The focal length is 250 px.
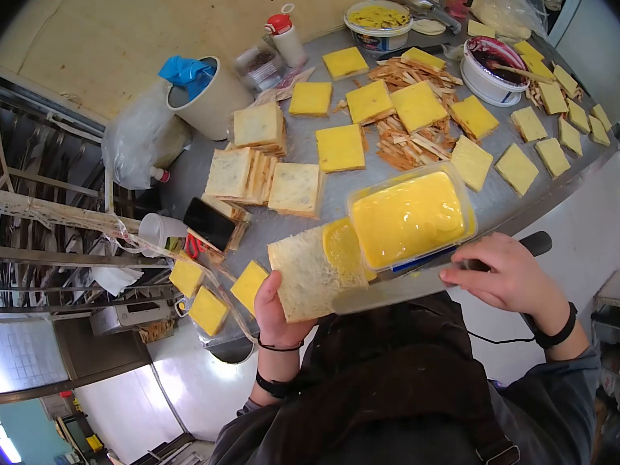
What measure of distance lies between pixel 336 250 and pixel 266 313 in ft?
0.389

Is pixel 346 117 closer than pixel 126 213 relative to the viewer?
Yes

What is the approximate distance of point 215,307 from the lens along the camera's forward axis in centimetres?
59.6

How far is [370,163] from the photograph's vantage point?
57.5 centimetres

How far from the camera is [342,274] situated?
283 mm

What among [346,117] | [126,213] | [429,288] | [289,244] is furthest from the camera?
[126,213]

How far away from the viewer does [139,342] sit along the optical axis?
1521 mm

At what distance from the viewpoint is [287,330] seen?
0.308m

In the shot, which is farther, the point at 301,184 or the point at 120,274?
the point at 120,274

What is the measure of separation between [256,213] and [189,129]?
0.400 m

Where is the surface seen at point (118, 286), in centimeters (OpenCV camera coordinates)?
(-62.0, 16.8, 60.5)

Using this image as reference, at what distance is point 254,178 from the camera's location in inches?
20.23

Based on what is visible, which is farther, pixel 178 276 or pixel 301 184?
pixel 178 276

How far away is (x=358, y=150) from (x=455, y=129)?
273mm

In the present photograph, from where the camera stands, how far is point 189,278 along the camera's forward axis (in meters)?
0.629

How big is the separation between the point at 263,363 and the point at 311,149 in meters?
0.511

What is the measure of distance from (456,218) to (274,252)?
1.300 ft

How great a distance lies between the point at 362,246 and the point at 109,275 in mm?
766

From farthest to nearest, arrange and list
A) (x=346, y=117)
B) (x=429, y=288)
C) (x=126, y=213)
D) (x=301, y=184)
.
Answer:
(x=126, y=213) → (x=346, y=117) → (x=301, y=184) → (x=429, y=288)

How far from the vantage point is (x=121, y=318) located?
1027 mm

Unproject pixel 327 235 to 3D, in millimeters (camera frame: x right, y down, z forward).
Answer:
(20, 3, 286)

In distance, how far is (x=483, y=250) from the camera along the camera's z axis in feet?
0.692

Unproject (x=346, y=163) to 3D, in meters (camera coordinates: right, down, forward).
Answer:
(0.082, -0.160, 0.547)
